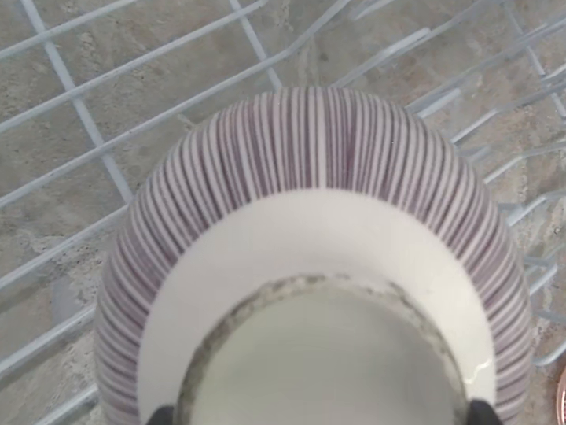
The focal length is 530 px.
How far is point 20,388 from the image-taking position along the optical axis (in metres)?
0.24

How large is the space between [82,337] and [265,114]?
0.17 metres

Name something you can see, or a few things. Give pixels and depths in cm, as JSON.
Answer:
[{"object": "small purple-striped bowl", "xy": [310, 171], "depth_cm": 11.0}]

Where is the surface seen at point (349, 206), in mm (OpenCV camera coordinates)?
(14, -2, 107)

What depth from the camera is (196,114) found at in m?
0.26

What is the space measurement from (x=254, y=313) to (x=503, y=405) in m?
0.06

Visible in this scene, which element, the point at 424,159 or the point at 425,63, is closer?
the point at 424,159

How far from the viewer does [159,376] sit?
10.6cm

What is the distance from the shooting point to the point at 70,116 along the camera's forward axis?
244 millimetres

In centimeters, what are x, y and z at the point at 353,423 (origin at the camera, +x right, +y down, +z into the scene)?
(1.2, 3.3, 9.6)

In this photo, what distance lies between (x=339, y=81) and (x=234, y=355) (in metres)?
0.20

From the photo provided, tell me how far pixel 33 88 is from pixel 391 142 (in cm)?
19.0

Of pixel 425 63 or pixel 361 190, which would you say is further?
pixel 425 63

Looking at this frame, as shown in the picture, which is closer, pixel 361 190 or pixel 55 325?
pixel 361 190

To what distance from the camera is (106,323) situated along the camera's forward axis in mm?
122

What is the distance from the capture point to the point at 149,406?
107 mm

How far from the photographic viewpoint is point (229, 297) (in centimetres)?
10.1

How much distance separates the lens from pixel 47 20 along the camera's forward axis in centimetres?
24.3
